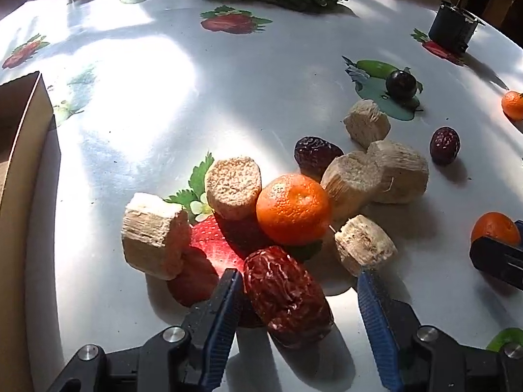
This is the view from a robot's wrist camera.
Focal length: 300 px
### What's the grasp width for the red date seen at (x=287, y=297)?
The red date seen at (x=287, y=297): about 2.4 centimetres.

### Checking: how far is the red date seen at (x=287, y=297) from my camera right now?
The depth is 10.3 centimetres.

